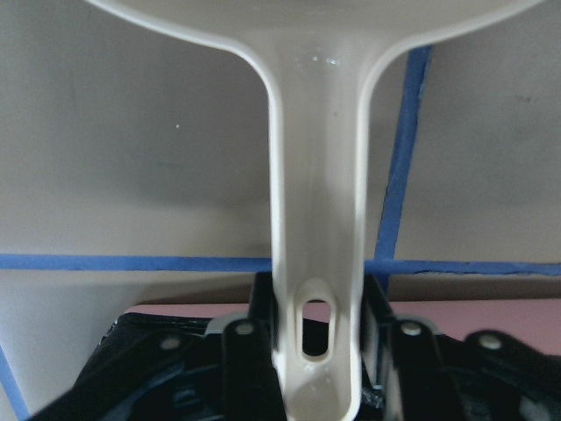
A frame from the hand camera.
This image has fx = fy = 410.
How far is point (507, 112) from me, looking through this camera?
19.3 centimetres
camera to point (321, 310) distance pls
17.5 centimetres
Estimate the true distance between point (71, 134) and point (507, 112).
20.5 centimetres
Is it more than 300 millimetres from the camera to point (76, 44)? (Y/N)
N
